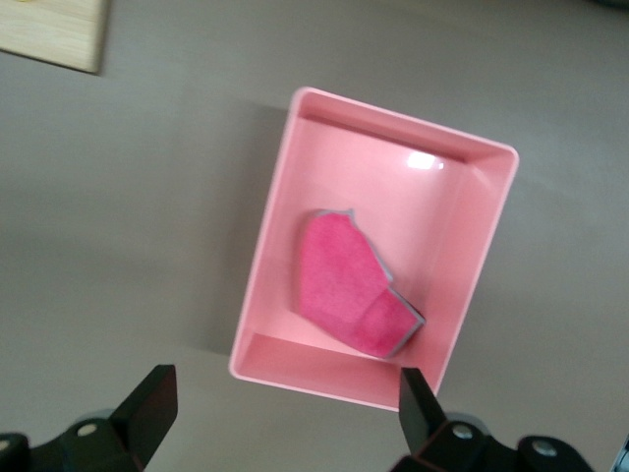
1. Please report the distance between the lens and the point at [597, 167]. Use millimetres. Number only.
505
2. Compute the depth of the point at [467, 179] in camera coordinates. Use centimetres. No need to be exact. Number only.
49
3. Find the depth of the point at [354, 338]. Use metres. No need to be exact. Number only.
0.52
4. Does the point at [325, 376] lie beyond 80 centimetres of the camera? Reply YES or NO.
NO
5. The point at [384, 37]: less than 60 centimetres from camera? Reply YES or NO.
YES
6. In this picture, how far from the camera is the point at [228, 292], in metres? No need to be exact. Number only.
0.51
